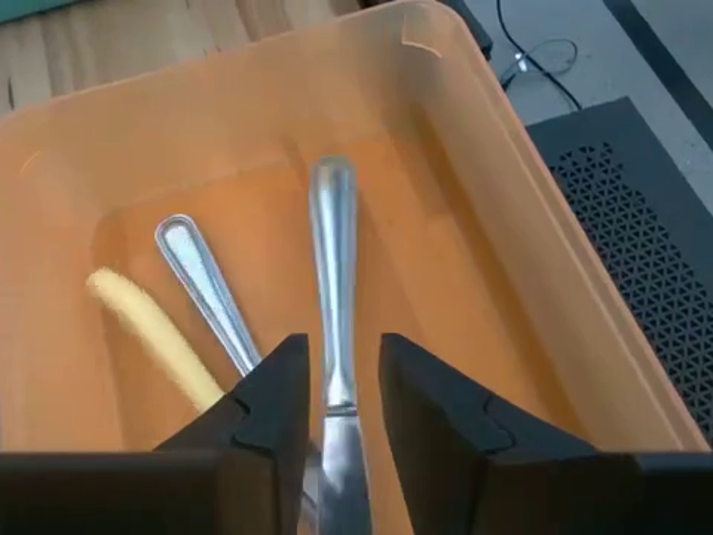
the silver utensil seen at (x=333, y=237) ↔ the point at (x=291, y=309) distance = 37 mm.
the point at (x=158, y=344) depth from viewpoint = 190 mm.
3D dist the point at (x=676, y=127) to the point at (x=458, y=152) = 1287 mm.
